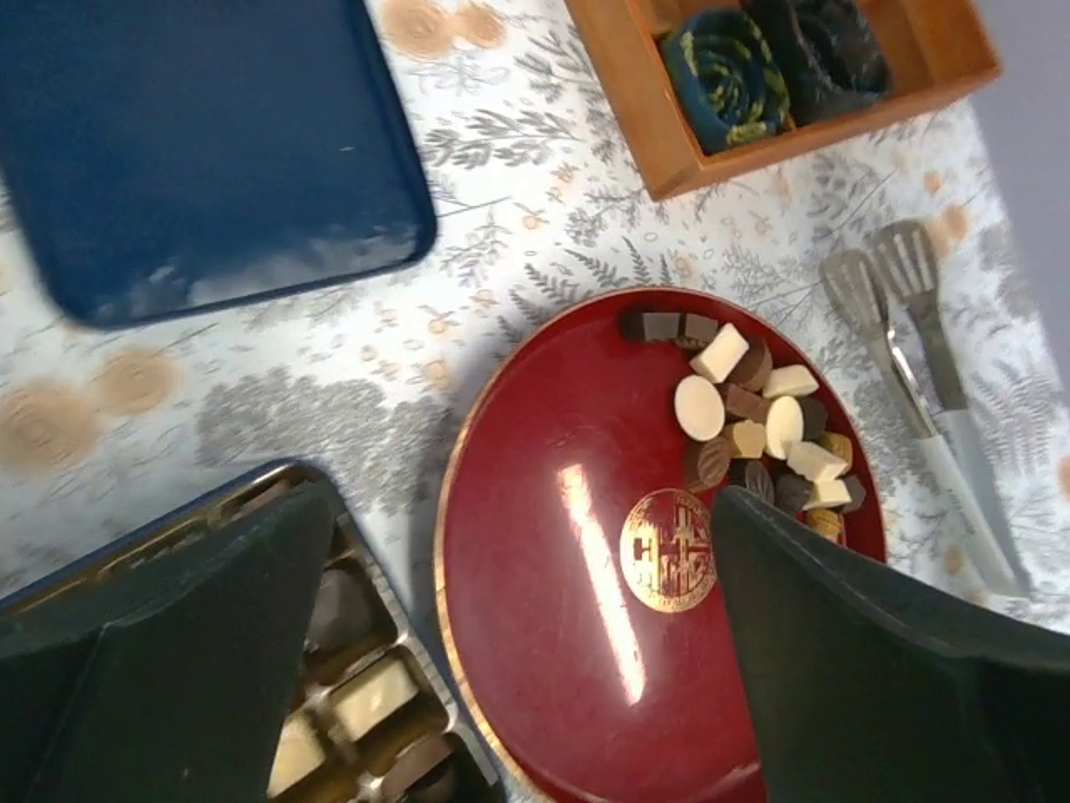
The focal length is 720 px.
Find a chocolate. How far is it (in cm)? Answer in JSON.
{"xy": [708, 455], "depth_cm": 42.2}
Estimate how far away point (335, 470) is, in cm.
35.0
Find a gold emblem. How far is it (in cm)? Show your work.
Position in the image: (667, 561)
Opposite edges: (658, 491), (672, 611)
Size in the image = √((672 − 658)² + (611 − 491)²) = 121 px
Real size ≈ 6.9 cm
Distance from the camera = focal length × real size / size in the image = 720 × 6.9 / 121 = 41.1 cm
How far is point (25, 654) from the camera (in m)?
0.063
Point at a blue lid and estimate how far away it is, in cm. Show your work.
Position in the image: (196, 117)
Opposite edges: (3, 173), (393, 86)
Size in the image = √((393 − 3)² + (173 − 86)²) = 400 px
Real size ≈ 18.9 cm
Distance from the camera = focal length × real size / size in the image = 720 × 18.9 / 400 = 34.0 cm
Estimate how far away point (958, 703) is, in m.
0.063
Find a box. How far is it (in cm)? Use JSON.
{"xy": [928, 32], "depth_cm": 58.8}
